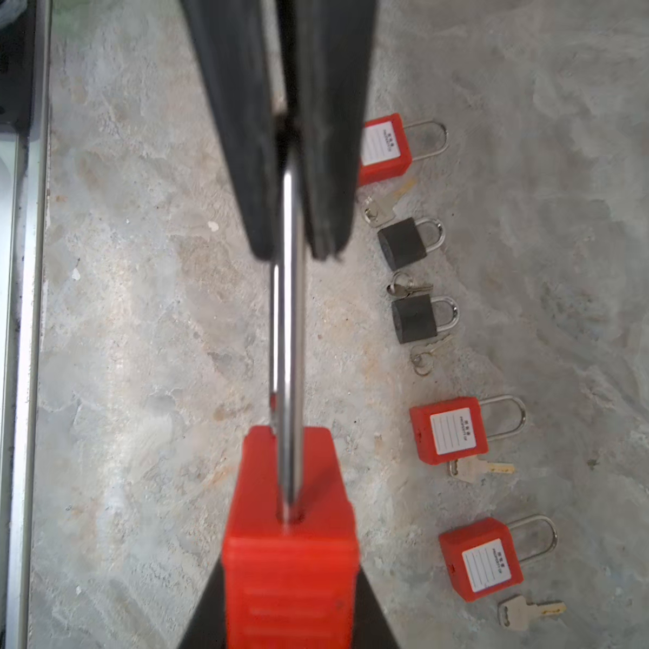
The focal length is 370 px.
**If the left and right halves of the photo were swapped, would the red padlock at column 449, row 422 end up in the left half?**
Yes

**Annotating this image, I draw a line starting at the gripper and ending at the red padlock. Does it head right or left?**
Right

